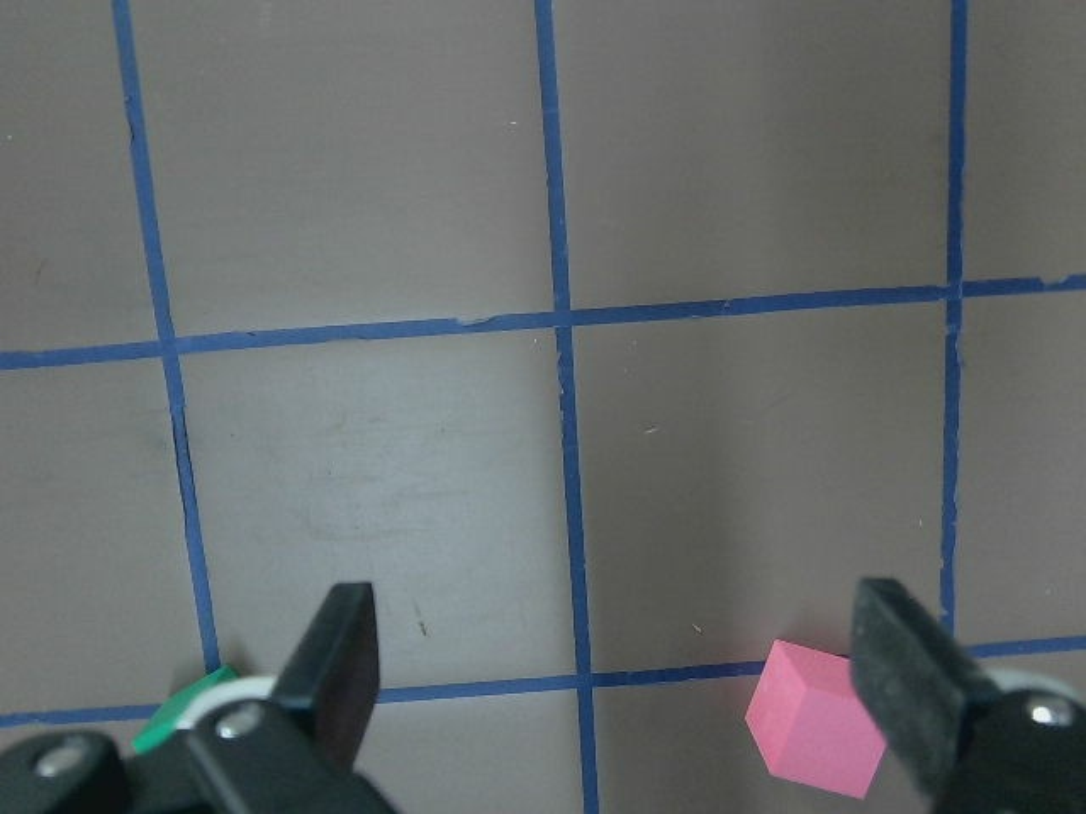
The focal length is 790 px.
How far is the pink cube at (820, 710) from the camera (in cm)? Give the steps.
True span ≈ 8.1 cm
Opposite edges: (801, 783), (836, 655)
Apparent span = √((836 − 801)² + (783 − 655)²) = 133 px
Depth = focal length × true span ÷ apparent span = 790 × 8.1 ÷ 133 = 48.1 cm
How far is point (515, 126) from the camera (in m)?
0.458
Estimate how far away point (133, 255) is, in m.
0.463
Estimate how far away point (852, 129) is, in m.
0.463
